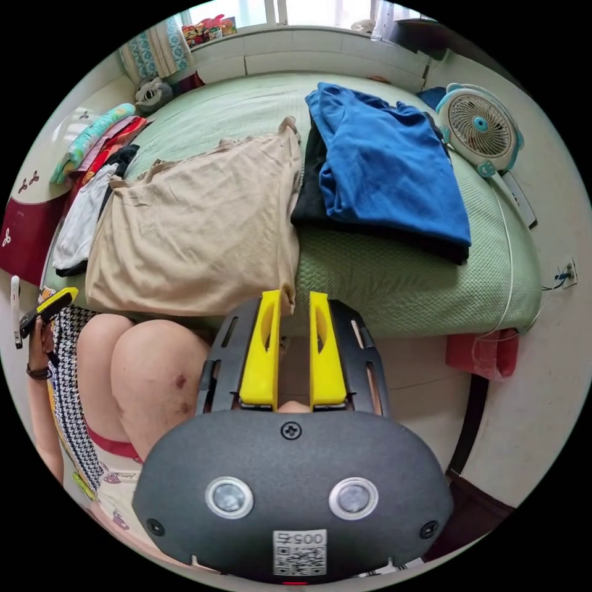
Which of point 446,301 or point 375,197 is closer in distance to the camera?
point 375,197

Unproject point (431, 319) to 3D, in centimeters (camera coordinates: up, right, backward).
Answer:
(-3.4, 23.9, -25.4)

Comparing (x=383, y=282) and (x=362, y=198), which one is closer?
(x=362, y=198)

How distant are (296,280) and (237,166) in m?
0.276

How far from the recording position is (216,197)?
26.9cm

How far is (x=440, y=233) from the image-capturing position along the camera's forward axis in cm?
18.3

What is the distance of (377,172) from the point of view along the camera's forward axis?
167mm

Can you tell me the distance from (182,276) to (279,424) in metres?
0.279

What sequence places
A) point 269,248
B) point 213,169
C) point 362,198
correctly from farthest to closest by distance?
1. point 213,169
2. point 269,248
3. point 362,198

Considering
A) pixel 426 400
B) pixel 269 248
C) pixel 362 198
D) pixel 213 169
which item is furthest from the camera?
pixel 426 400

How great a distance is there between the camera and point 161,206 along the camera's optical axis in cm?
27.8

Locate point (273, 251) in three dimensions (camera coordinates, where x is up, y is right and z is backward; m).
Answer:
(0.066, -0.034, -0.231)

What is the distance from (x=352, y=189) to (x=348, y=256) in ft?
0.324

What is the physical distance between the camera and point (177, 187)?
28.6cm

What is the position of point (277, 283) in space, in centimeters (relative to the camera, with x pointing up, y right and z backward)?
(2.2, -2.8, -23.4)

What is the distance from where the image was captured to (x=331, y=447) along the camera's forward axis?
0.040 m

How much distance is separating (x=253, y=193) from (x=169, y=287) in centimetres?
20.8

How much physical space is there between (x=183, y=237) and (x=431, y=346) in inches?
42.85

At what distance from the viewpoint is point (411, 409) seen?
68.1 cm

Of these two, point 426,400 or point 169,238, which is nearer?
point 169,238

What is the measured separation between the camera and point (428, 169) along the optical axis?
0.184m

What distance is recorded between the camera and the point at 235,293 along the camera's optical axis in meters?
0.236

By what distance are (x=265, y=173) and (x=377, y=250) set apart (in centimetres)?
22.1
